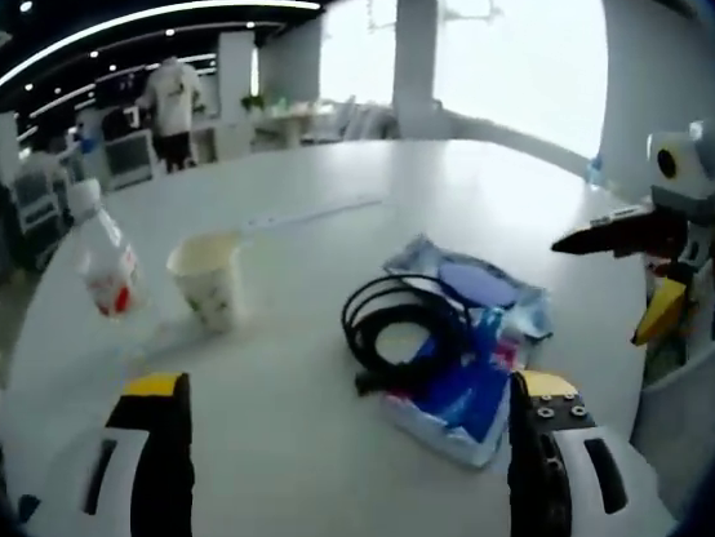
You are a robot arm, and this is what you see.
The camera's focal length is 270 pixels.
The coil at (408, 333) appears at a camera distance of 26.3 cm.
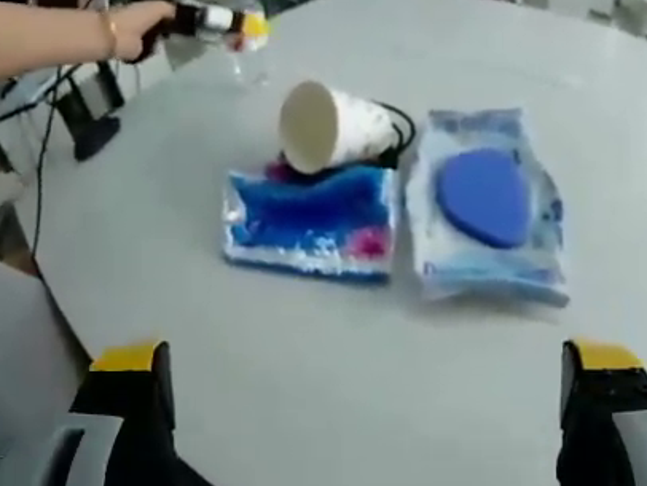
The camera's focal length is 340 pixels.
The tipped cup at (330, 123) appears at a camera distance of 23.3 cm.
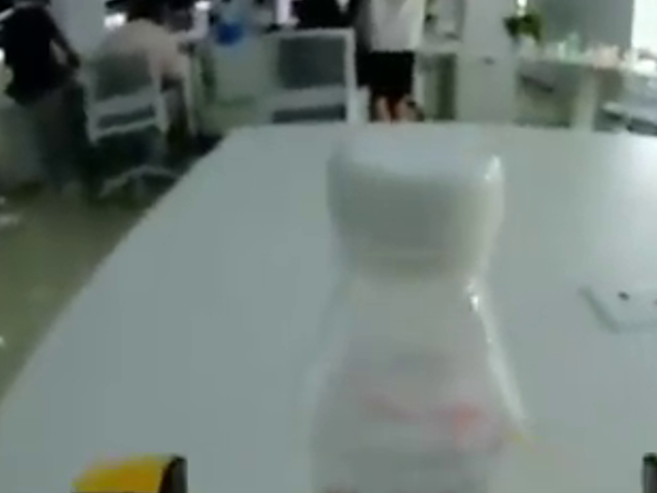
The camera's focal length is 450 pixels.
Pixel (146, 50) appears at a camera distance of 227.0 cm.
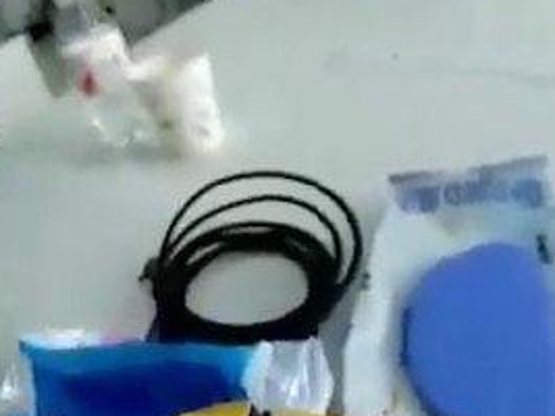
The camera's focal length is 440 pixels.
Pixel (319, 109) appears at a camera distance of 37.9 cm.
